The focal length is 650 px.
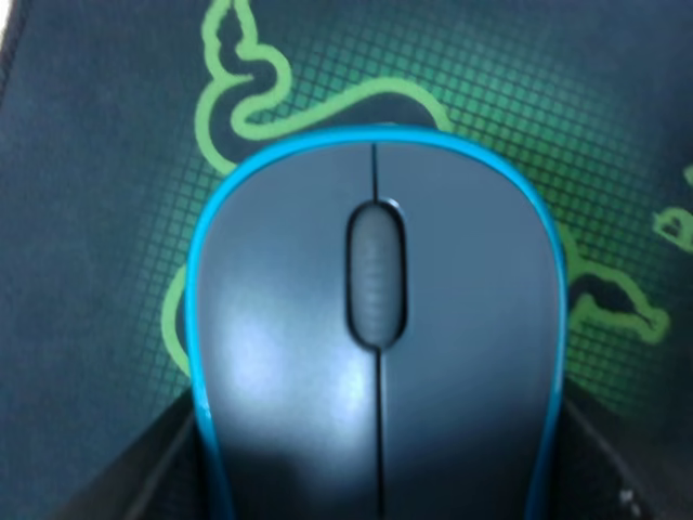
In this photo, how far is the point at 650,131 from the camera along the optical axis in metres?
0.177

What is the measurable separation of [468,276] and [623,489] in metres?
0.038

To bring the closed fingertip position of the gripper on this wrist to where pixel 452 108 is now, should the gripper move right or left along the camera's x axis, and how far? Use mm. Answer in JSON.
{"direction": "right", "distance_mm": 23}

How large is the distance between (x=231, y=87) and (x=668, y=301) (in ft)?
0.435

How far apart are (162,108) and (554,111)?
4.03 inches

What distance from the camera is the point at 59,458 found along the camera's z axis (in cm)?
18.3

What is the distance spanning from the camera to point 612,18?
17.3 centimetres

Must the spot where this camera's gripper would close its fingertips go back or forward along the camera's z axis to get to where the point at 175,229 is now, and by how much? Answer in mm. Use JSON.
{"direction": "forward", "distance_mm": 51}

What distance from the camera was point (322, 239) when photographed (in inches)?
3.93

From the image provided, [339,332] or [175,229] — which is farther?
[175,229]

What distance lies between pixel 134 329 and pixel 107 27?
0.078 metres

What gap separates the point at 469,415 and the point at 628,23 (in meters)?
0.127

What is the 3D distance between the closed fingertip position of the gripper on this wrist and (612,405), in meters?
0.097

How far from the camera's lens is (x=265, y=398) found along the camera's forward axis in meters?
0.097

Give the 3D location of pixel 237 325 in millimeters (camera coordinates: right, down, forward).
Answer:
(-17, 9, 100)

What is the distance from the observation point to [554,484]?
0.404ft

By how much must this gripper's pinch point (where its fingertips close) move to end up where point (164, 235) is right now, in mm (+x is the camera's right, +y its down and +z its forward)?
(-53, -38, 51)

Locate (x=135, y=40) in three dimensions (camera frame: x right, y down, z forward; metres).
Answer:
(-0.054, -0.056, 0.167)

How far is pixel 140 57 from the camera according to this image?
16.8 cm

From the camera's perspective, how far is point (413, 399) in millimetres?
95

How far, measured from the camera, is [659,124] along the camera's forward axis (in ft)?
0.581

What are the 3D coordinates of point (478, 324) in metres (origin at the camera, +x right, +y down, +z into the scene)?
(0.019, 0.009, 0.097)

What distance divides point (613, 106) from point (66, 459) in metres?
0.177

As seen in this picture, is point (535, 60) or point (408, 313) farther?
point (535, 60)
